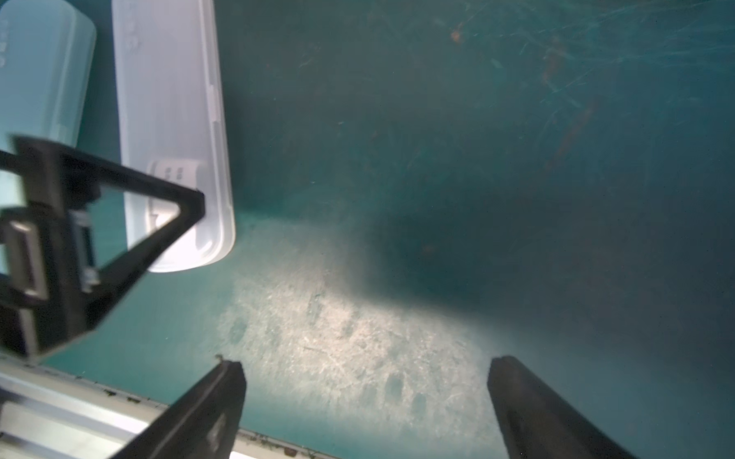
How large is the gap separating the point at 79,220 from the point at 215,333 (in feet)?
0.443

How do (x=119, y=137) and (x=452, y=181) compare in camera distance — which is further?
(x=119, y=137)

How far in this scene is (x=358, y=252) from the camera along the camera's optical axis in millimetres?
199

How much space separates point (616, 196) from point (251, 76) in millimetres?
274

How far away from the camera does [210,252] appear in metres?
0.194

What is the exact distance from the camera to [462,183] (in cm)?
19.7

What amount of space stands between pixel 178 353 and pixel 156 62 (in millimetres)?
210

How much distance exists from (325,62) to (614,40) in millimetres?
203

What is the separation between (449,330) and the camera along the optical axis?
192 mm

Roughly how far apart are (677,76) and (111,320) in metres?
0.443

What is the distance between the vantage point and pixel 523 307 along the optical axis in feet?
0.620

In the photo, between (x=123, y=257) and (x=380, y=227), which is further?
(x=380, y=227)

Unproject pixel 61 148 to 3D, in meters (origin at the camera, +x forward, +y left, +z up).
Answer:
(0.091, 0.104, 0.026)

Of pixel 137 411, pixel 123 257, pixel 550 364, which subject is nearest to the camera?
pixel 123 257

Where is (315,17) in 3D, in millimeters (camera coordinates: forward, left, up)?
(214, 41, 154)

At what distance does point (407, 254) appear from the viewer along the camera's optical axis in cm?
19.7

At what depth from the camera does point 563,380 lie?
18.4cm

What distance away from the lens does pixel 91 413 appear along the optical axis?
0.684 feet

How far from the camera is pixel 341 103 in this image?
207 millimetres

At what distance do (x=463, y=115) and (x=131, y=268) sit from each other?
211mm

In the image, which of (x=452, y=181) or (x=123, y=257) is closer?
(x=123, y=257)

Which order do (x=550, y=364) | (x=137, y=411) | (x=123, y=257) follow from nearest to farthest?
(x=123, y=257) < (x=550, y=364) < (x=137, y=411)

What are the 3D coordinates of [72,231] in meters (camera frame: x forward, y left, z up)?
(0.092, 0.102, -0.001)
